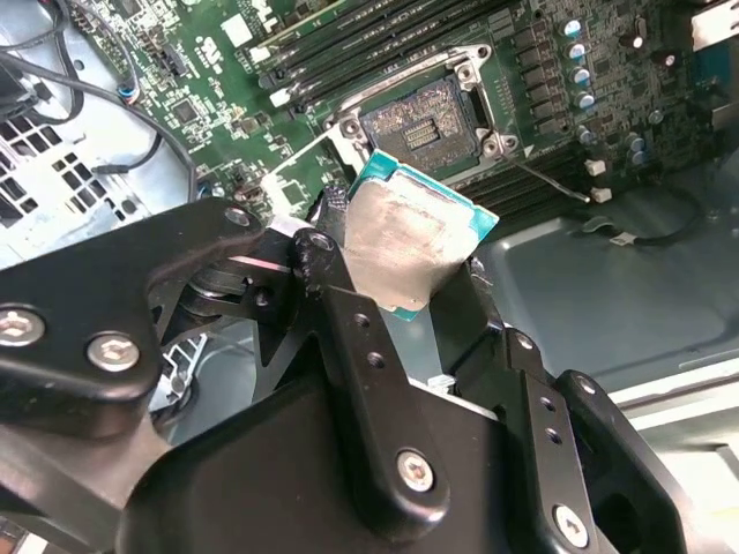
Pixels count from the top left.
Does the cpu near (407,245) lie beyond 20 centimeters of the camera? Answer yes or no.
No.

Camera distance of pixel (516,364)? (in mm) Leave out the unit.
108

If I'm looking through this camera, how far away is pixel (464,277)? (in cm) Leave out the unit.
14.4

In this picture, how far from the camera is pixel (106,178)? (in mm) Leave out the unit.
303

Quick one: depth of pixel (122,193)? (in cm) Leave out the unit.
31.2

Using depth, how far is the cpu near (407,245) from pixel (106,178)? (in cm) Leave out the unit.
25.1

